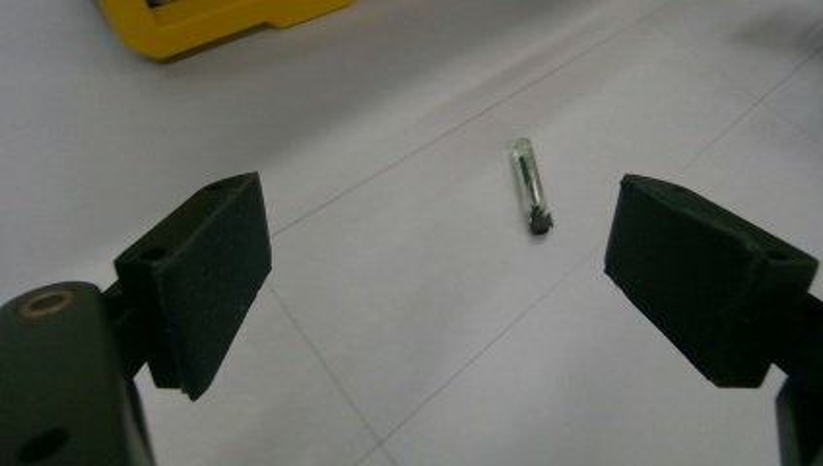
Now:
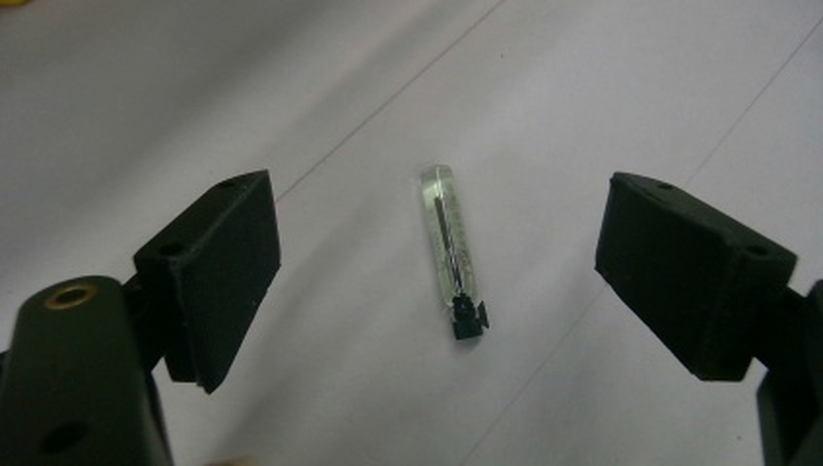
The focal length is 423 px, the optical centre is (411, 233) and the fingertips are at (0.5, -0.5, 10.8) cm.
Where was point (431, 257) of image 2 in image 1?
[516, 189]
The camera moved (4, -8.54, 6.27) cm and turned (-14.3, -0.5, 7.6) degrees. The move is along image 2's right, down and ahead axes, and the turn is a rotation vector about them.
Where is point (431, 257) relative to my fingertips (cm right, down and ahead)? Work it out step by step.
Match in image 1: (516, 189)
Lens distortion: small
Without the rotation = (516, 189) rotated by (14.3, 0.5, -7.6) degrees = (512, 62)
Shift in y = 62 - 257 = -195 px
Pixels from centre = 62 - 233 = -171 px
Depth = (focal length * move down - pixels from centre * move ahead) / shift = (423 * (-8.54) - (-171) * 6.27) / (-195) = (-3612.42 - (-1072.17)) / (-195) = -2540.25 / (-195) = 13.0 cm
Right of the camera = (x - centre x) * depth / focal length = (431 - 411) * 13.0 / 423 = 0.6 cm
Down from the camera = (y - centre y) * depth / focal length = (257 - 233) * 13.0 / 423 = 0.7 cm
Offset = (right, down, depth) - fingertips = (0.6, 0.7, 13.0) - (0.5, -0.5, 10.8) = (0.1, 1.2, 2.2) cm
Is that point where the fingertips would close? no
